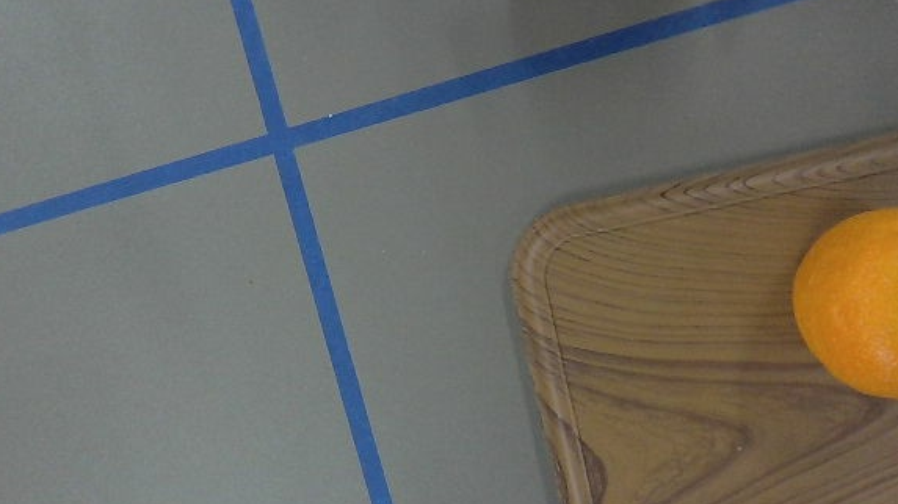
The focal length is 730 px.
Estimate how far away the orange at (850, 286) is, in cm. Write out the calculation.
Real size ≈ 6.6 cm
Edges: (850, 218), (850, 387)
Size in pixels = 387 − 218 = 169 px
Distance = focal length × real size / size in pixels = 730 × 6.6 / 169 = 28.5 cm
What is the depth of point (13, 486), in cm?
37.7
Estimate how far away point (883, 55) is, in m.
0.321
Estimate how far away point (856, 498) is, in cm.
32.0
